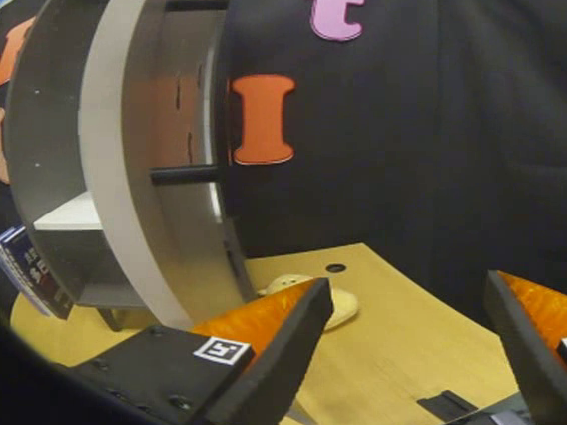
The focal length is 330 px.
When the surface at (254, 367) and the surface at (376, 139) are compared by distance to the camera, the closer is the surface at (254, 367).
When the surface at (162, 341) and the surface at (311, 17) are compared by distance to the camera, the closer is the surface at (162, 341).
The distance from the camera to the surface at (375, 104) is one thousand twenty-four millimetres.
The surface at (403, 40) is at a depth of nine hundred eighty-three millimetres.
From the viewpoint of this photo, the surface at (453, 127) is one thousand thirty millimetres away.
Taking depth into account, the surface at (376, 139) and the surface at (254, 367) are one thousand seventy millimetres apart.
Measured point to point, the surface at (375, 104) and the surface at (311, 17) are four hundred twenty-five millimetres apart.
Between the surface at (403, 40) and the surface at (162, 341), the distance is one thousand two hundred fifty-six millimetres.
